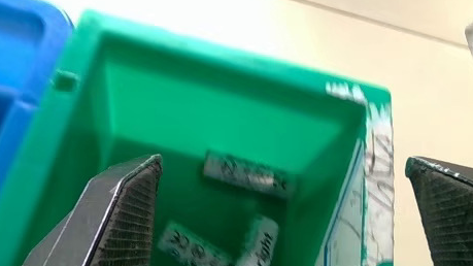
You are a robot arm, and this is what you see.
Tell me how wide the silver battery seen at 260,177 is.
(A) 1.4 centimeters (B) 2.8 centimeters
A
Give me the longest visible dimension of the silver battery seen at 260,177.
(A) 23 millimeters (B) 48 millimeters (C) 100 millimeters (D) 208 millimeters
B
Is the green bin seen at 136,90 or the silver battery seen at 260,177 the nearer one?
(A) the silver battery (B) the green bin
B
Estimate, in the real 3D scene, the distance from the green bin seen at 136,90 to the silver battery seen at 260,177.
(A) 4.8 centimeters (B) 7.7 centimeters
B
